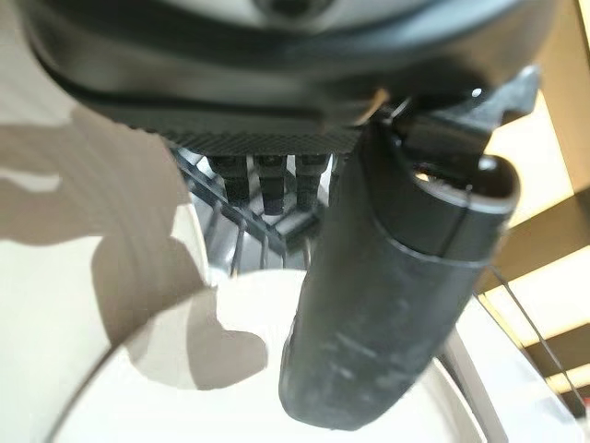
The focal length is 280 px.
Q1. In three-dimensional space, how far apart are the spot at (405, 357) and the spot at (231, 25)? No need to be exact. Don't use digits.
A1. eight centimetres

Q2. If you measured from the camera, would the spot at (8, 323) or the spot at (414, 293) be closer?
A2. the spot at (414, 293)

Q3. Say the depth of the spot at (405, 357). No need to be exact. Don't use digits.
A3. seven centimetres

